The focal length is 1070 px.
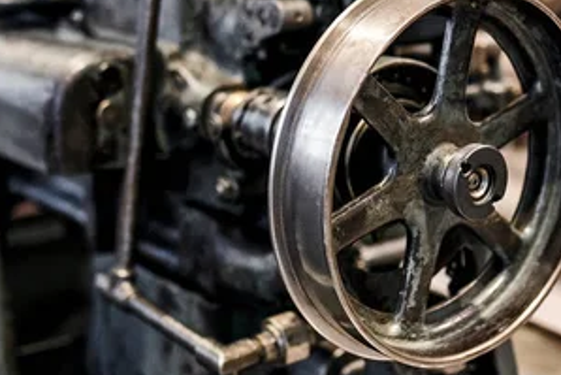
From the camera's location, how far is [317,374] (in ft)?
3.59

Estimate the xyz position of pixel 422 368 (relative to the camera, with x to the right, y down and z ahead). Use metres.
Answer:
(0.12, 0.15, 0.92)

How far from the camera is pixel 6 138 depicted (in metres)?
1.20

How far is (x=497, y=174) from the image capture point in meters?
0.88

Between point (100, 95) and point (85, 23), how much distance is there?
0.80 feet

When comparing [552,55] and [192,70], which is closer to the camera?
[552,55]

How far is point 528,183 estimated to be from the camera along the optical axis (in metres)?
1.01

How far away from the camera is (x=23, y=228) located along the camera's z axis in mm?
1923

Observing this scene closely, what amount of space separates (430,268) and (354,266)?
0.35ft

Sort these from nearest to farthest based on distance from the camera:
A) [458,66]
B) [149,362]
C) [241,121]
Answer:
[458,66], [241,121], [149,362]

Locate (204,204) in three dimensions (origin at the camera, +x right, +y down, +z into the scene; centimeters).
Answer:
(-8, 2, 116)

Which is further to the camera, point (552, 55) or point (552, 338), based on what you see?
point (552, 338)

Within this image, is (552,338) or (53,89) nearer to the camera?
(53,89)

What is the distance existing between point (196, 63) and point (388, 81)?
0.27 m

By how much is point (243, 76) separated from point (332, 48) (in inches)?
11.9

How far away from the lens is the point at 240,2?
110cm

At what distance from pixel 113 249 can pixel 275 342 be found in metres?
0.40

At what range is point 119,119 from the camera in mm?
1139

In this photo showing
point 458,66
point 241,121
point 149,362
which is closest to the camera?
point 458,66

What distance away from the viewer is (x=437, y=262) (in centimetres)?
97

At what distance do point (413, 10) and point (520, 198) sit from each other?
290mm

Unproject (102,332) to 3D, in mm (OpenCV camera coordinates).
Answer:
(-223, 182, 1341)

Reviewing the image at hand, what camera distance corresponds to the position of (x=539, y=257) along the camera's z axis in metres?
0.99
